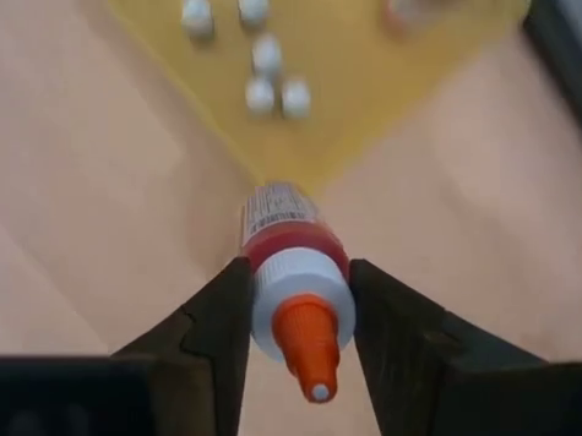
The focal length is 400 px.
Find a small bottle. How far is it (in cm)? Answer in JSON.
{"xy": [293, 250], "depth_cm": 10.3}
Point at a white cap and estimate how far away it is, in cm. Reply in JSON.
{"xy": [266, 44], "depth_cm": 23.8}
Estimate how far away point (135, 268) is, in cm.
29.1
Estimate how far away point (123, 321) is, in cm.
29.5
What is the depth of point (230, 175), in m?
0.286
